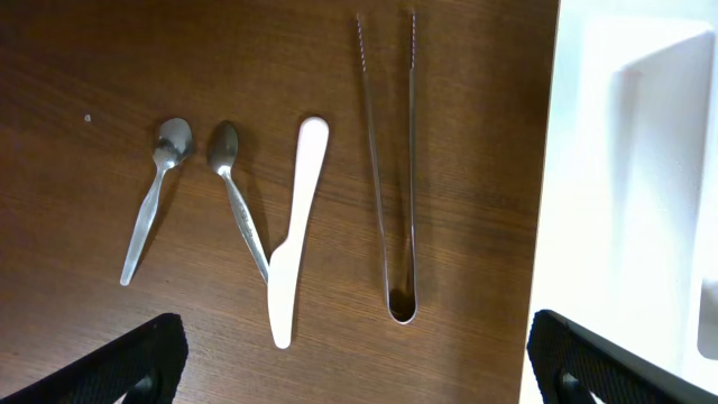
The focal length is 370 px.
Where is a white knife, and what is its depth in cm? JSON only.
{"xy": [285, 258], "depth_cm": 27.7}
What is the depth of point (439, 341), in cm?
26.8
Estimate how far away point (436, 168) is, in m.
0.272
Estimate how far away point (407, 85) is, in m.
0.276
